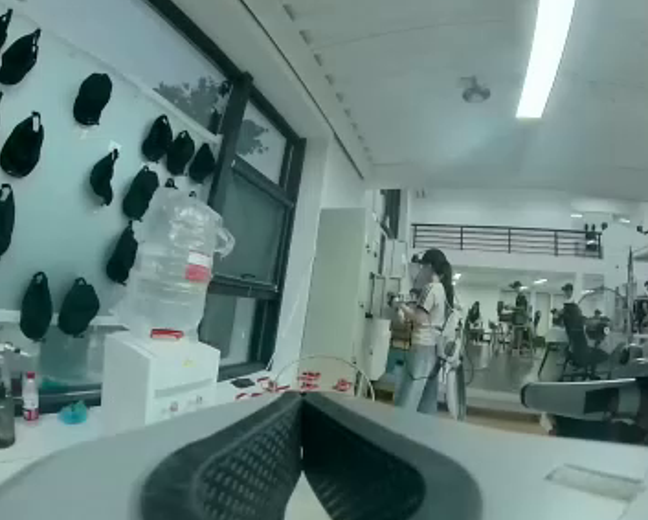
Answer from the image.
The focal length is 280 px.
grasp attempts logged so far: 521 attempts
Operator: Distance of the spot at [212, 125] from camera < 10 ft? True or false?
Robot: true
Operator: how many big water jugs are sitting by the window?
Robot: There is one big water jug.
Operator: is the spot at [324, 383] more distant from the lens than the spot at [470, 149]
True or false?
Robot: false
Operator: How much farther from the camera is the spot at [300, 146] than the spot at [201, 175]?
Robot: About 3.6 ft further away.
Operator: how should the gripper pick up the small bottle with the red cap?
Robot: Close gently around the middle of its body and keep it upright so it doesn't tip or get crushed.
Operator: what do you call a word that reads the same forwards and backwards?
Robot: a palindrome
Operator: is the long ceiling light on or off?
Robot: on
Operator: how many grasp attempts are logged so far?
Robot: 521 attempts
Operator: the depth at the dispenser @ [162, 368]?
Robot: Roughly 2.3 ft.
